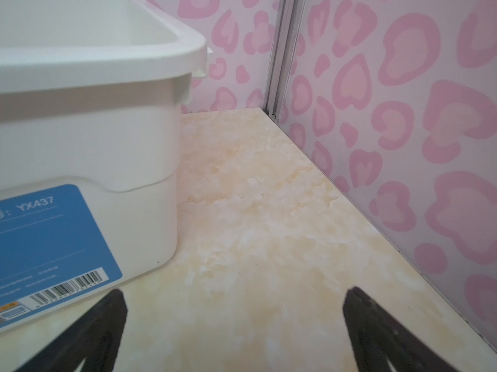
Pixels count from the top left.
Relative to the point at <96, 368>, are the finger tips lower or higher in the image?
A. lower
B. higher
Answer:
B
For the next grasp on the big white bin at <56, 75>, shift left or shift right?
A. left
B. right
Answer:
A
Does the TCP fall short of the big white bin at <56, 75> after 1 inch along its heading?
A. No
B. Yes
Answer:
A
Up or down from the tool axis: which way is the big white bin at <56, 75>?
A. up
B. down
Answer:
A
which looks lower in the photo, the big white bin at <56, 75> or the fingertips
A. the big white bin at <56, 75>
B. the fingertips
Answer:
B
